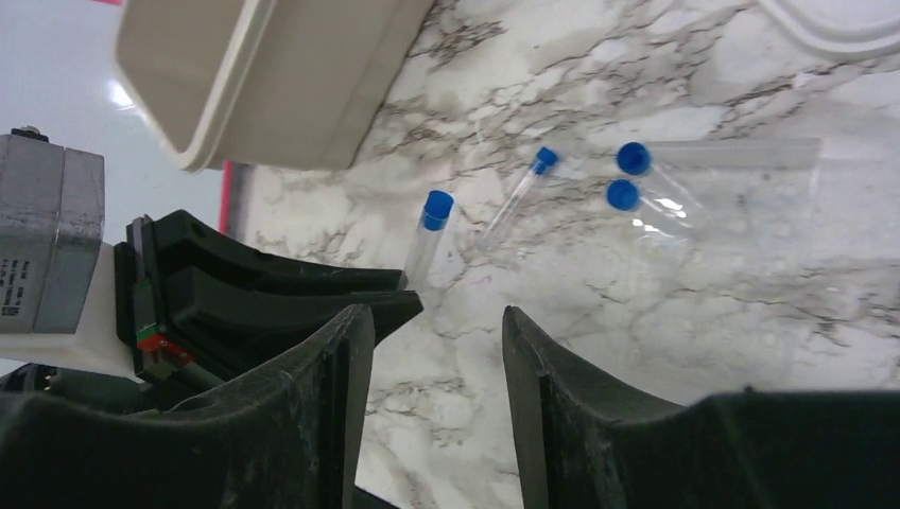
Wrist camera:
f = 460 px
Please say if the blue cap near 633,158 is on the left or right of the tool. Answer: Easy: right.
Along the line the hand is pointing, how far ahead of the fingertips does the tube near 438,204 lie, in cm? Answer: About 7.9 centimetres, forward only.
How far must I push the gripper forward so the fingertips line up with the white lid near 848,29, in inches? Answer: 5.2 inches or so.
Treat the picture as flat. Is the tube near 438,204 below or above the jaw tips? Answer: In the picture, the tube near 438,204 is above the jaw tips.
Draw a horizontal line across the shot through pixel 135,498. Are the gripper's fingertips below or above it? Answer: The gripper's fingertips appear above pixel 135,498 in the shot.
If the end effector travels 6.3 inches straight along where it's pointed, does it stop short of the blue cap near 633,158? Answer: no
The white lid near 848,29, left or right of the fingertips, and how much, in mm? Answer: Roughly 186 millimetres to the right for the white lid near 848,29.
